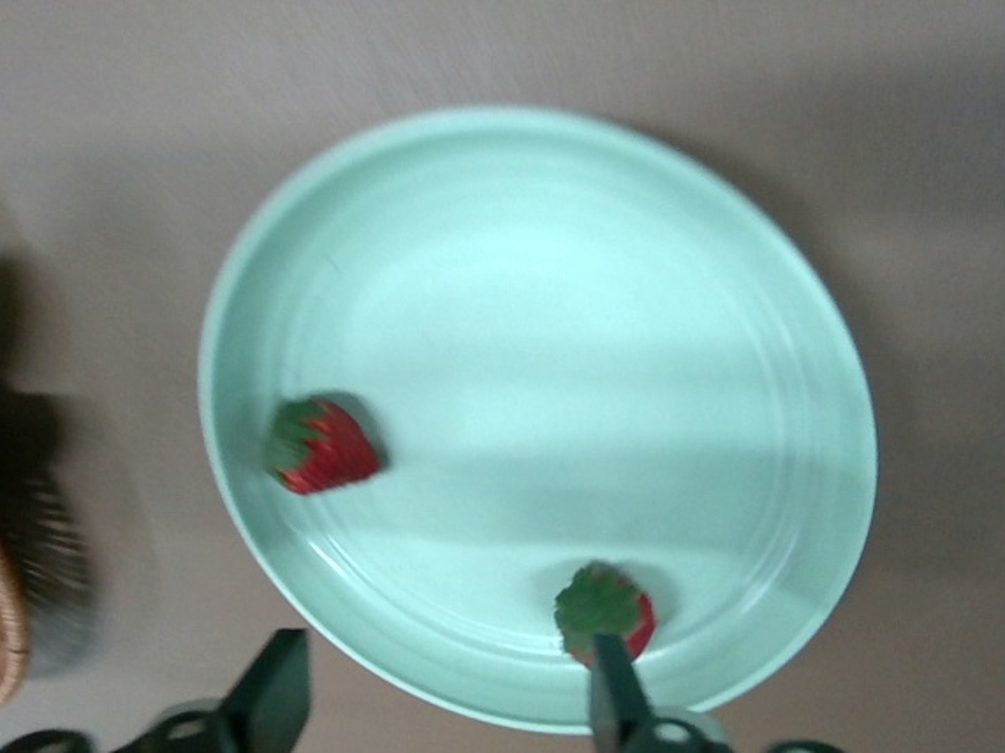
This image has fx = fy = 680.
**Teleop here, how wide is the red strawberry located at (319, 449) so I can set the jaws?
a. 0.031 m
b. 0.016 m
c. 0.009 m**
a

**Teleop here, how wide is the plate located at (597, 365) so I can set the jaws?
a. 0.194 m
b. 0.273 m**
a

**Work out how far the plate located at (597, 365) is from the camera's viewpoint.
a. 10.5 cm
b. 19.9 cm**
b

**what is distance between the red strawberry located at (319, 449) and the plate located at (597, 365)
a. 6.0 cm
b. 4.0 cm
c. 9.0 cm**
c

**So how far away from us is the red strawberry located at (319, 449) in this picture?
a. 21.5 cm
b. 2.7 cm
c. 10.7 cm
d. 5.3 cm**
a

